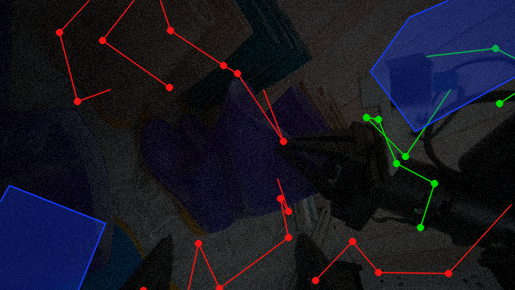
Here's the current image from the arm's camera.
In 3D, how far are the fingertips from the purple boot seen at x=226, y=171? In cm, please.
17.0

